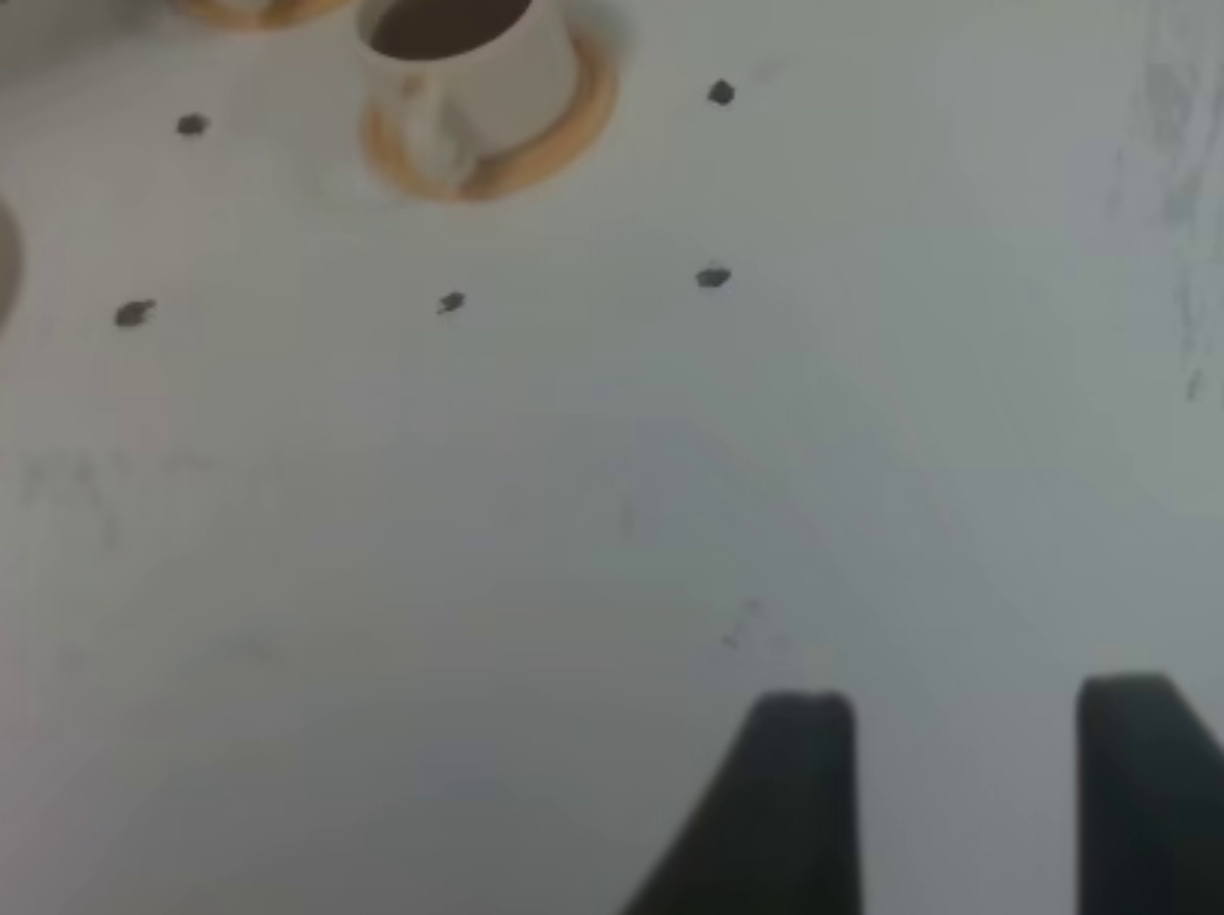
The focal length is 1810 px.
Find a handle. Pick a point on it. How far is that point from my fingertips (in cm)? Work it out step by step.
Where the fingertips would meet: at (947, 783), depth: about 12.0 cm
Handle: at (442, 155), depth: about 50.0 cm
Ahead = object depth - fingertip depth = 50.0 - 12.0 = 38.0 cm
Right of the fingertips: about -12.4 cm
Down from the fingertips: about -7.5 cm
Distance = sqrt(ahead^2 + right^2 + down^2) = sqrt(38.0^2 + (-12.4)^2 + (-7.5)^2) = 40.7 cm
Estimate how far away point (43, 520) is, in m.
0.462
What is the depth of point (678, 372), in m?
0.469
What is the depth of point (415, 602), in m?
0.434
